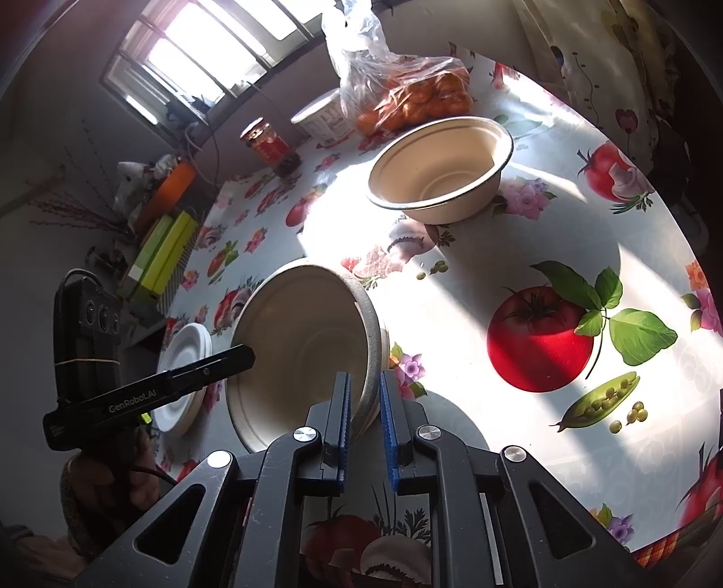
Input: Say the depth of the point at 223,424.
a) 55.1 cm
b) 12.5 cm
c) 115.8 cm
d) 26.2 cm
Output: d) 26.2 cm
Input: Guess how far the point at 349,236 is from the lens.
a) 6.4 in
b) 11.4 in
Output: b) 11.4 in
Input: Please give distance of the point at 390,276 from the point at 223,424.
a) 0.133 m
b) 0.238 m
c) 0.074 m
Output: b) 0.238 m
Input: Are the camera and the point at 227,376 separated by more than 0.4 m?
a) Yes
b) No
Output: b) No
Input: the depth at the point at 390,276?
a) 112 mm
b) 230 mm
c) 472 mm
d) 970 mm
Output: b) 230 mm
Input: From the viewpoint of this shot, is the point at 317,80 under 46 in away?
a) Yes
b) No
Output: a) Yes
